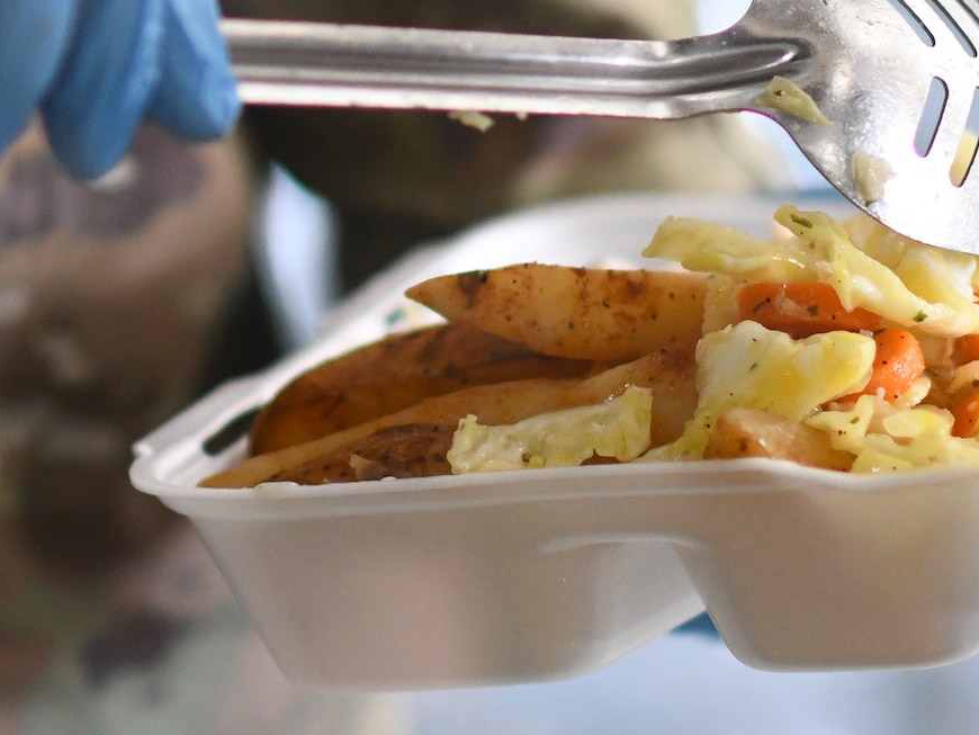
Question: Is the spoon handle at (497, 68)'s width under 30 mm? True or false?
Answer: true

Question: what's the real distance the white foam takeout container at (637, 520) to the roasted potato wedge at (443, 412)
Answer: Approximately 69 mm.

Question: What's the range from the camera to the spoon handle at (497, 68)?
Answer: Around 503 mm.

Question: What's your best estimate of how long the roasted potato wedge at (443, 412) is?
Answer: It's 106 mm long.

